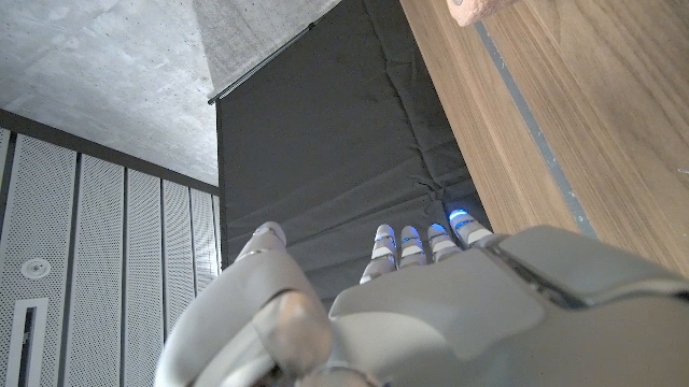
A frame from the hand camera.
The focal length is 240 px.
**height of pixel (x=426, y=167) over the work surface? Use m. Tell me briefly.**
It's 0.065 metres up.

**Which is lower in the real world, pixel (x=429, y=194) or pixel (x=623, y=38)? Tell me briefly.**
Pixel (x=623, y=38) is lower.

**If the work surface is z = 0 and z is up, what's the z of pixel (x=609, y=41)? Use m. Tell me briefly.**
It's 0.000 metres up.

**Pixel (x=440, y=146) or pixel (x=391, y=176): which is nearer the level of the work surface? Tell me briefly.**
It's pixel (x=440, y=146).

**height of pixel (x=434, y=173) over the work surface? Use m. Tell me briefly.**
It's 0.051 metres up.

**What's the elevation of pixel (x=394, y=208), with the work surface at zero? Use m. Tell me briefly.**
It's 0.175 metres up.

